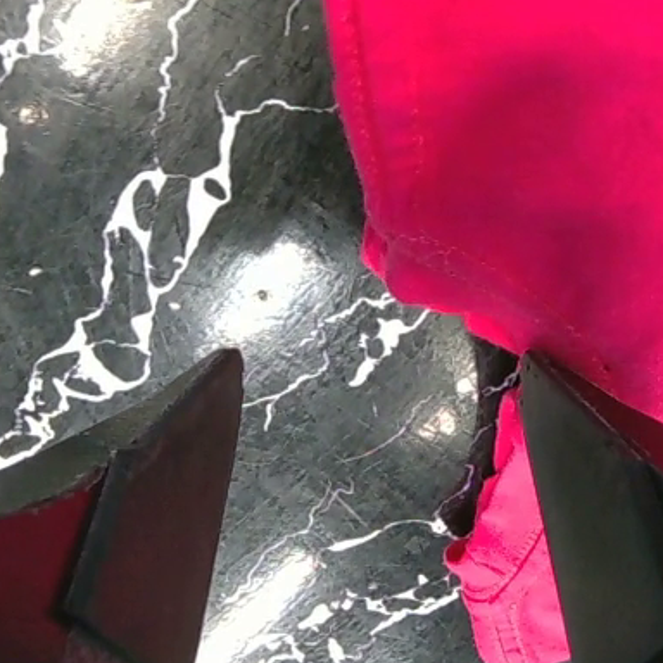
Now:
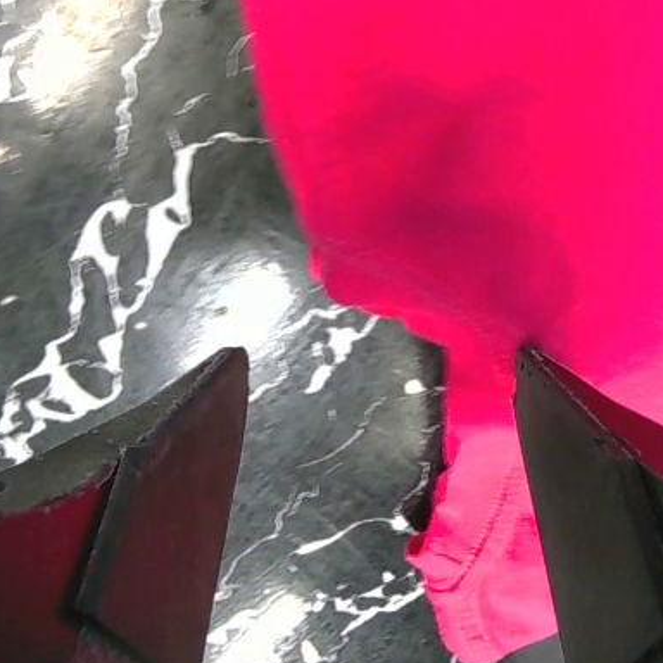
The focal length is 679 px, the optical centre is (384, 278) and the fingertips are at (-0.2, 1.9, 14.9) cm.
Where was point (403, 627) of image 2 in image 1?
[434, 630]
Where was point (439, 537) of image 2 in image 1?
[481, 546]
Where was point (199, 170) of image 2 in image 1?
[244, 140]
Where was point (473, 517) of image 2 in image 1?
[520, 527]
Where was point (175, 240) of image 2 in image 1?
[214, 216]
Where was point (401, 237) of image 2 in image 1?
[481, 235]
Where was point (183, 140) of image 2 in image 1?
[230, 106]
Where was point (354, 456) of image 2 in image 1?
[395, 455]
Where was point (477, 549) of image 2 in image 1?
[521, 561]
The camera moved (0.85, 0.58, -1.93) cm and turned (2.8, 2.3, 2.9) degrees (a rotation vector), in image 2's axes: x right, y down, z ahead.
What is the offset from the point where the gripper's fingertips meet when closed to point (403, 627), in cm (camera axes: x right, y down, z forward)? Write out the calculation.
Same point in image 1: (434, 630)
Lens distortion: small
Corrected for the turn = (434, 630) rotated by (-2.8, -2.3, -2.9) degrees = (427, 670)
Parallax in y = 670 − 627 = 43 px
Pixels from centre = 670 − 278 = 392 px
Depth = (focal length × move down − pixels from centre × move ahead) ÷ parallax = (679 × 0.58 − 392 × (-1.93)) ÷ 43 = (393.82 − (-756.56)) ÷ 43 = 1150.38 ÷ 43 = 26.8 cm
Right of the camera ≈ 0.7 cm
Down from the camera ≈ 14.0 cm
Offset = (right, down, depth) − fingertips = (0.7, 14.0, 26.8) − (-0.2, 1.9, 14.9) = (0.9, 12.1, 11.9) cm
Between the fingers? no
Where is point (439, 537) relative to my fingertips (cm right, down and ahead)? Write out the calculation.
Same point in image 1: (481, 546)
Lens distortion: small
Corrected for the turn = (481, 546) rotated by (-2.8, -2.3, -2.9) degrees = (470, 579)
Parallax in y = 579 − 537 = 42 px
Pixels from centre = 579 − 278 = 301 px
Depth = (focal length × move down − pixels from centre × move ahead) ÷ parallax = (679 × 0.58 − 301 × (-1.93)) ÷ 42 = (393.82 − (-580.93)) ÷ 42 = 974.75 ÷ 42 = 23.2 cm
Right of the camera = (x − centre x) × depth ÷ focal length = (439 − 384) × 23.2 ÷ 679 = 1.9 cm
Down from the camera = (y − centre y) × depth ÷ focal length = (537 − 278) × 23.2 ÷ 679 = 8.8 cm
Offset = (right, down, depth) − fingertips = (1.9, 8.8, 23.2) − (-0.2, 1.9, 14.9) = (2.1, 6.9, 8.3) cm
Between the fingers? no
